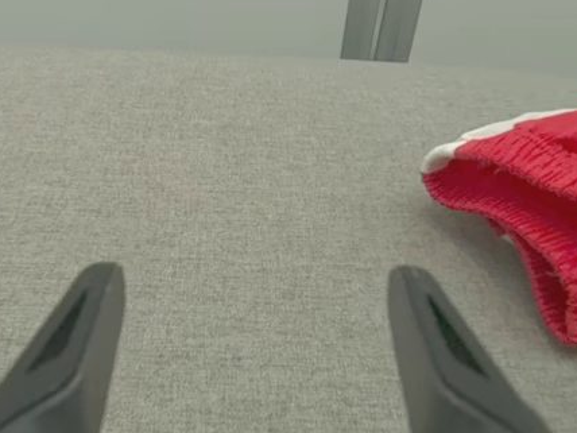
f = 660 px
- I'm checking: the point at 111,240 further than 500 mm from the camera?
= no
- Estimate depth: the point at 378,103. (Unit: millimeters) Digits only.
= 370
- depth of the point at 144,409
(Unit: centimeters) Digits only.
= 19.1
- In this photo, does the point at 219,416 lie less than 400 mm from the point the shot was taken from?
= yes
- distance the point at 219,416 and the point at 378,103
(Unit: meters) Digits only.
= 0.227
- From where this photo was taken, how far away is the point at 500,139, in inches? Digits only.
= 9.5
